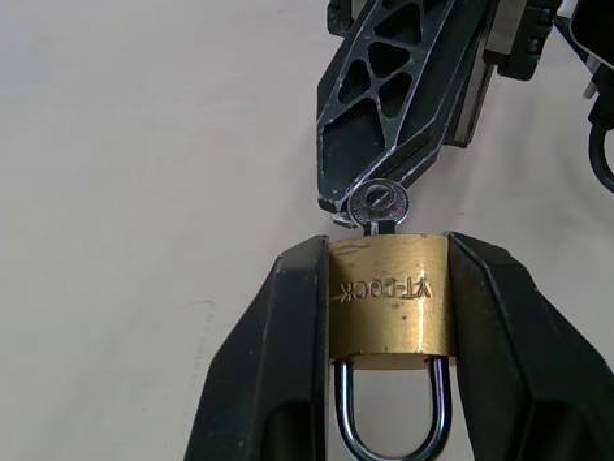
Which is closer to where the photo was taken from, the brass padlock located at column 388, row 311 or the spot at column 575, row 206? the brass padlock located at column 388, row 311
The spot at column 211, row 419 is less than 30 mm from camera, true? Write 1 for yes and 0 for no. 0
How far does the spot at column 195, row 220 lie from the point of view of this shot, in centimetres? around 22.7 cm
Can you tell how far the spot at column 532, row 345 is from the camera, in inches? around 2.6 in
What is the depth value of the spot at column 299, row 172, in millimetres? around 237 mm
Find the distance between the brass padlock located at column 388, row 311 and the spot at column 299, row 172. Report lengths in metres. around 0.153 m
